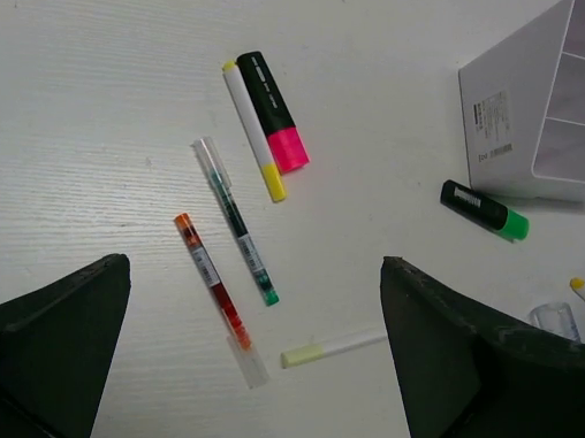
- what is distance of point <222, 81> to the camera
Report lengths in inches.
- 14.8 in
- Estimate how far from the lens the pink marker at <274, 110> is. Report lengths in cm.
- 37.3 cm
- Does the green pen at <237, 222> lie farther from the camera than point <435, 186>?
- no
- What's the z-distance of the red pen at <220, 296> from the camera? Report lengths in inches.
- 13.1 in
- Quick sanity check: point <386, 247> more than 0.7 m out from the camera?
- no
